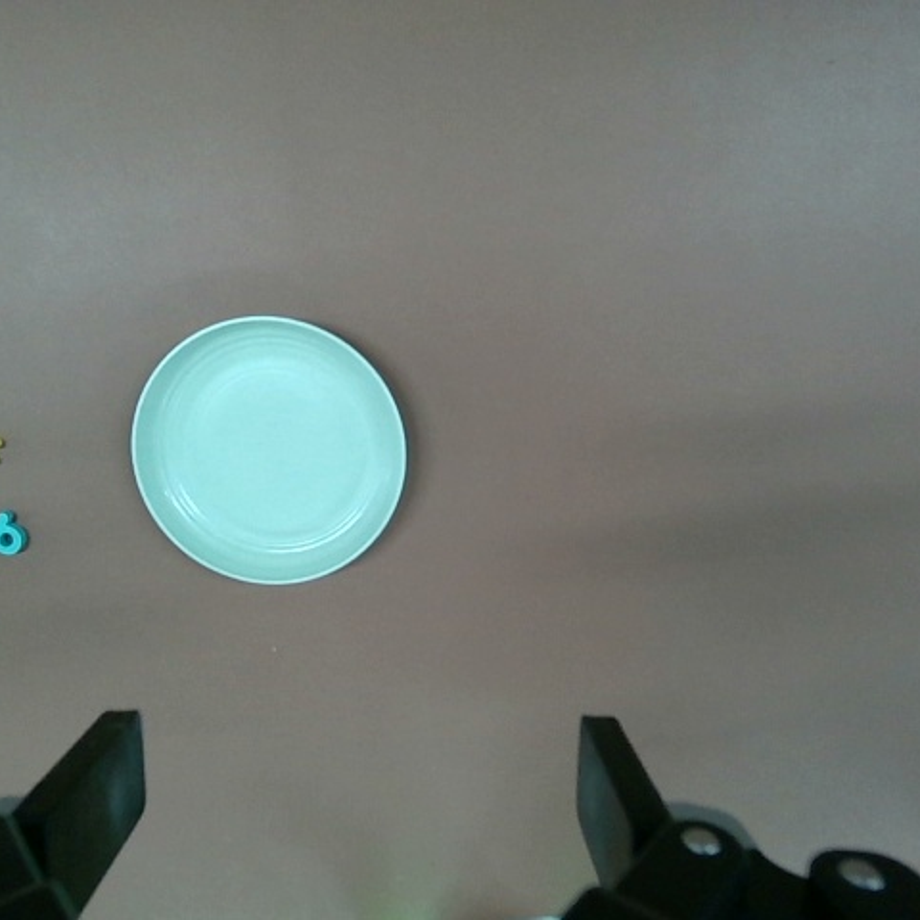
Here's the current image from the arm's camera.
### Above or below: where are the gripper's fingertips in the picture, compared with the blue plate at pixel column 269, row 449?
Below.

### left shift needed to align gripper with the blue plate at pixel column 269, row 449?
yes

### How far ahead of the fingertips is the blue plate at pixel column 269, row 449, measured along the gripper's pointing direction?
Approx. 0.399m.

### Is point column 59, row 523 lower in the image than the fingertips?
No.

